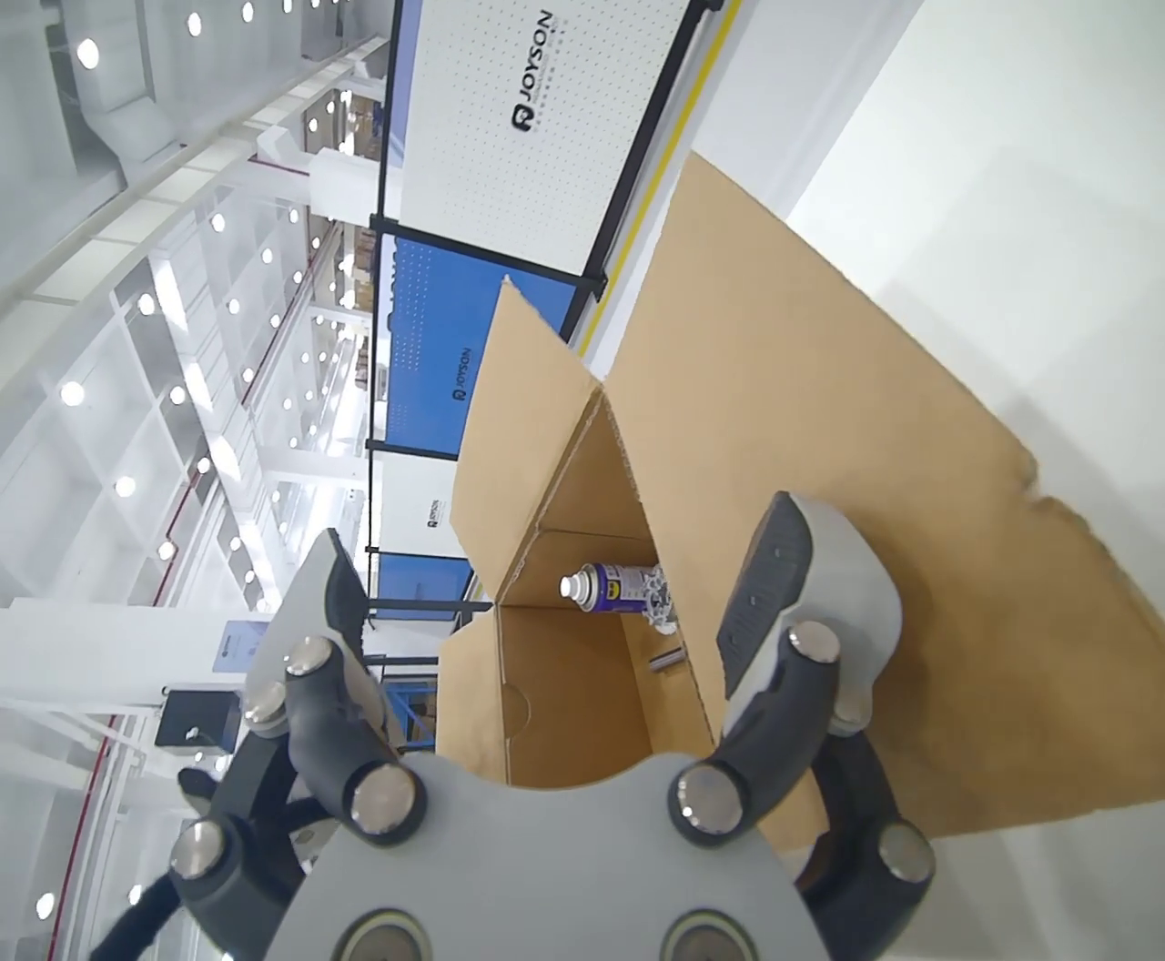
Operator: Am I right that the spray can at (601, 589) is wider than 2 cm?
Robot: Yes.
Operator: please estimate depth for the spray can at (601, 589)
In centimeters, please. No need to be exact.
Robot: 38 cm.
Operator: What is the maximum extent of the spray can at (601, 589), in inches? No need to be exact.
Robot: 3 in.
